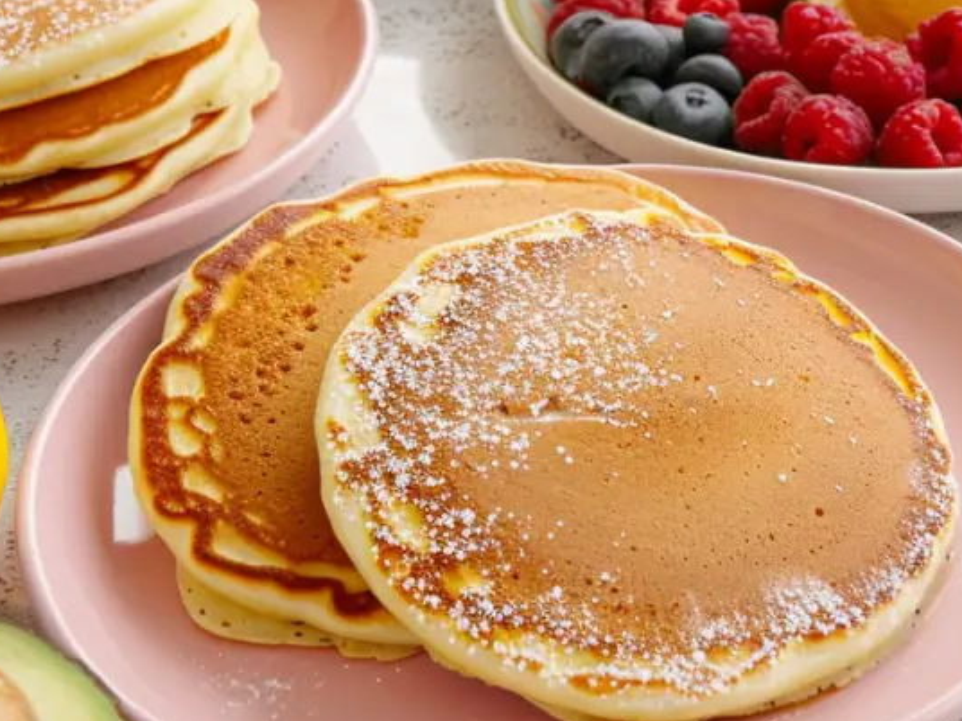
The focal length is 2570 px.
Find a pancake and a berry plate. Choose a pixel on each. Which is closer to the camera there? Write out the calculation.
Pancake: pixel (636, 472), depth ≈ 53.3 cm
Berry plate: pixel (869, 182), depth ≈ 65.0 cm
Comparison: 53.3 < 65.0
Closer: pancake
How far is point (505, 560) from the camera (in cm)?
51.7
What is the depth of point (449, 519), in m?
0.520
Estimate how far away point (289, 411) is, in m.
0.557
